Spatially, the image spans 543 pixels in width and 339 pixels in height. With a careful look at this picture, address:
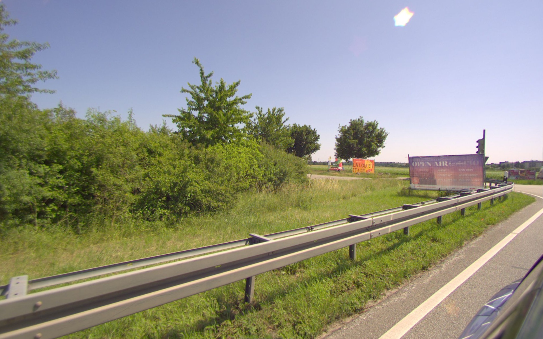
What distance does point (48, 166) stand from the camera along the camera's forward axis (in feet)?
19.8

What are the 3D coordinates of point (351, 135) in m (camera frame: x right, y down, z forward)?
(16.64, -5.85, 55.52)

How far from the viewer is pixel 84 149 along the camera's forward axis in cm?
702

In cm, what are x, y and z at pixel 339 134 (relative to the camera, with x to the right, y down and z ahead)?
(1484, -645, 5843)

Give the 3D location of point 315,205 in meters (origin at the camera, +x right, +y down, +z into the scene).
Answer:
(1.87, 1.49, 11.10)

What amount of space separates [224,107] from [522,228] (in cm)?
1141

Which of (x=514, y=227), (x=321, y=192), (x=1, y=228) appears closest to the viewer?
(x=1, y=228)

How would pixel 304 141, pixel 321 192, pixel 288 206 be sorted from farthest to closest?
pixel 304 141, pixel 321 192, pixel 288 206

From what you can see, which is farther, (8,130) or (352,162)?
(352,162)

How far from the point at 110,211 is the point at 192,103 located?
775 centimetres

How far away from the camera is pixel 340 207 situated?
10870 mm

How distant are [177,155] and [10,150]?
12.4 ft

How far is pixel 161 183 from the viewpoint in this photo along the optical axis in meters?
6.95

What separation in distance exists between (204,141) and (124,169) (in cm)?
531

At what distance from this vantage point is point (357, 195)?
611 inches

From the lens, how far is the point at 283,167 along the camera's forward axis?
1541 centimetres

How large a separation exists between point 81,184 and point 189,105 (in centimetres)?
675

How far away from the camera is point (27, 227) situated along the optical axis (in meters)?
5.68

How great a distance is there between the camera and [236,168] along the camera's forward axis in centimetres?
1156

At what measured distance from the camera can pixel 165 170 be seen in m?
7.59

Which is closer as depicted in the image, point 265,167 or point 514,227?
point 514,227

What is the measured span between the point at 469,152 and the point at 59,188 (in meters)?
16.3

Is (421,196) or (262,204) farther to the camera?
(421,196)
